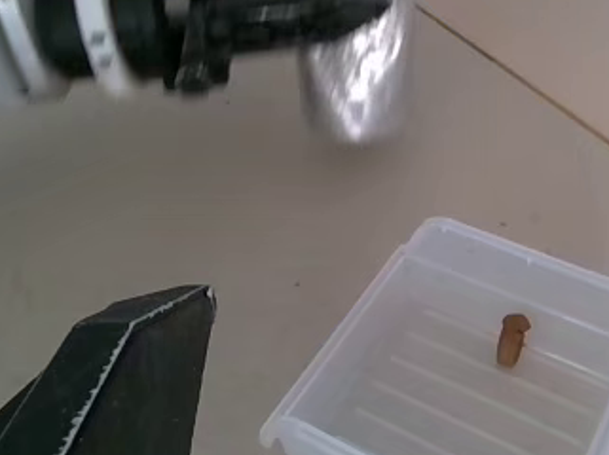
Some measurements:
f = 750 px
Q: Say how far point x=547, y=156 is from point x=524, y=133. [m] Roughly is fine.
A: 0.02
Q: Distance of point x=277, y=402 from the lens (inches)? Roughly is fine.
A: 11
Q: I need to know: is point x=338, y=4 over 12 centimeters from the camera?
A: yes
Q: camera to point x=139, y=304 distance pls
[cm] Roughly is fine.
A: 9
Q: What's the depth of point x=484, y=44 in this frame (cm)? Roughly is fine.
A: 43
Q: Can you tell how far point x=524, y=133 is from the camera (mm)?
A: 376
